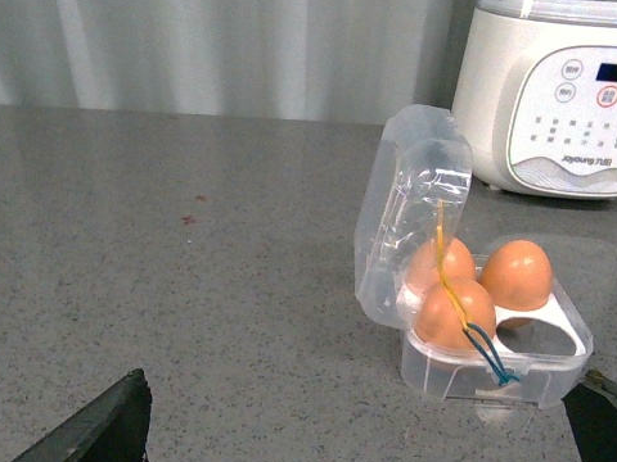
Lateral offset direction of the box seen at 468,376 relative to the TCP: left or right?
right

tcp to the box seen at 468,376 along the approach axis, how far
12.5 centimetres

